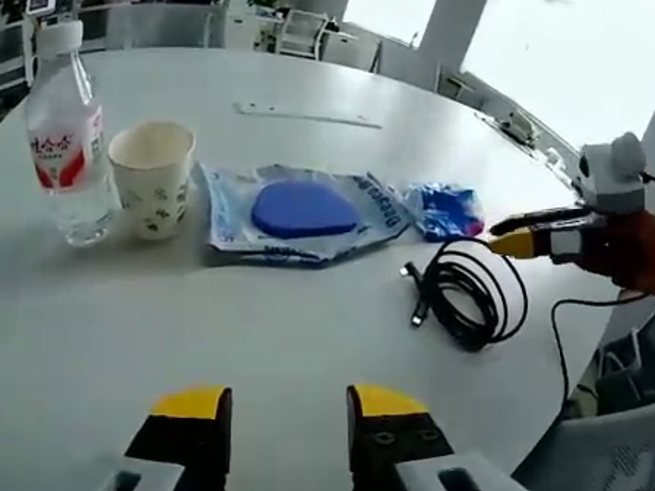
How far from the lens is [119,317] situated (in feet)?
0.562

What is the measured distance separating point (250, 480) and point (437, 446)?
0.121 meters

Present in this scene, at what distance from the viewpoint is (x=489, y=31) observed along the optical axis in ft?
6.673

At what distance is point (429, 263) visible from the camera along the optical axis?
320mm

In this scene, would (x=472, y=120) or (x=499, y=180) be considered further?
(x=472, y=120)

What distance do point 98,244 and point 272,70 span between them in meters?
0.689

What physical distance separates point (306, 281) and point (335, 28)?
357.2cm

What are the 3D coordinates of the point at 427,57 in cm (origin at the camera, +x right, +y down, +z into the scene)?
(107.6, -190.1, 262.5)

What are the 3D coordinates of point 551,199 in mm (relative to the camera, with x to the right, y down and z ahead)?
(707, -145, 772)

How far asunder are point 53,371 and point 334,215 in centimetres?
27.7

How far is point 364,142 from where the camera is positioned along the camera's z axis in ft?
1.657

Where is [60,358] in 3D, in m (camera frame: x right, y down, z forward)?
(-0.168, 0.073, 0.133)

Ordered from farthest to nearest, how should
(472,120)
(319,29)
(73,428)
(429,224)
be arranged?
(319,29), (472,120), (429,224), (73,428)

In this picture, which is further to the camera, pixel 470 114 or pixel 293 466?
pixel 470 114

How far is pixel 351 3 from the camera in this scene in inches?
134.96

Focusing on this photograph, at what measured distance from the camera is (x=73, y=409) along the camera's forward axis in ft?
0.382

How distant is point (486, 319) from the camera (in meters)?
0.284

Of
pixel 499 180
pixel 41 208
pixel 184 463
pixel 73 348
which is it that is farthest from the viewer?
pixel 499 180

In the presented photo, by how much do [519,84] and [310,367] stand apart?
285.2cm

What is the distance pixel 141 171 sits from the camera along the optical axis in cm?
16.8

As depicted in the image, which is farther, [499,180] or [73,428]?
[499,180]

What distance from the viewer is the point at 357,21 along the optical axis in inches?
134.76

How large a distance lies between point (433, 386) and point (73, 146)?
1.015ft
